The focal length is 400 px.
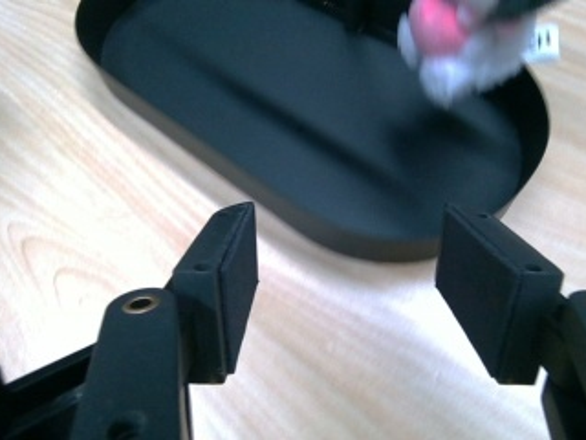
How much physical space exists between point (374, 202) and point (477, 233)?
11.9 centimetres

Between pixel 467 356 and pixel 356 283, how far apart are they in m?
0.058

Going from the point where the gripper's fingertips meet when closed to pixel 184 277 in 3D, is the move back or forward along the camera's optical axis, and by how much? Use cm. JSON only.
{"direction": "back", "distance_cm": 3.6}

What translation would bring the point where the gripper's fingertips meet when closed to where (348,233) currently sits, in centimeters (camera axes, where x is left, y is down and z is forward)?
(-0.9, -0.3, 5.9)

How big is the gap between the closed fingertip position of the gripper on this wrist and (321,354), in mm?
81

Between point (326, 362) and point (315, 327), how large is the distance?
1.6 cm

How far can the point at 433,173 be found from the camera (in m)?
0.211

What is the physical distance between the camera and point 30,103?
0.869 feet

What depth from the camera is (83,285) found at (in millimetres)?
201

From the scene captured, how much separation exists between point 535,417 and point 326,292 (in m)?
0.100

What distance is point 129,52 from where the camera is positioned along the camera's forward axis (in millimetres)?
277

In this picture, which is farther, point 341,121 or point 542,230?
point 341,121

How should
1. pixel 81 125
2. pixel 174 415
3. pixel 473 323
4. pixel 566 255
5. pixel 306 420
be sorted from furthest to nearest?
pixel 81 125 > pixel 566 255 > pixel 306 420 > pixel 473 323 > pixel 174 415

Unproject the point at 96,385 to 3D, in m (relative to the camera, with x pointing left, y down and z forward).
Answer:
(0.027, 0.022, 0.055)

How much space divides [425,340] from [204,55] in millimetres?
222

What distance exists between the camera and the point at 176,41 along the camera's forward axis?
27.7 cm

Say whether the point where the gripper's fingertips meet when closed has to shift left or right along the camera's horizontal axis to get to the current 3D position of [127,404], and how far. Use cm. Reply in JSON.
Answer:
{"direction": "left", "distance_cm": 3.7}

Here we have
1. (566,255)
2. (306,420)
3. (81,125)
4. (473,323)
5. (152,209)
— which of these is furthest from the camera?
(81,125)

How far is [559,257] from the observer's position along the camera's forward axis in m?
0.184

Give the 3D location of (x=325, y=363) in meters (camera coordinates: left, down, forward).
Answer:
(-0.014, 0.063, 0.172)

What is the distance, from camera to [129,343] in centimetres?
6.2

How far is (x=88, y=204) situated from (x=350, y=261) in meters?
0.146

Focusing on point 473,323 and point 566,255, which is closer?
point 473,323

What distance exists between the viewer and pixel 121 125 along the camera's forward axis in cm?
24.9

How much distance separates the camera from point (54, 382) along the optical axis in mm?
67

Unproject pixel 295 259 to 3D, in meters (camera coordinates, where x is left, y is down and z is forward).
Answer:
(-0.002, 0.019, 0.197)

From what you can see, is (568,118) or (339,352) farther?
(568,118)
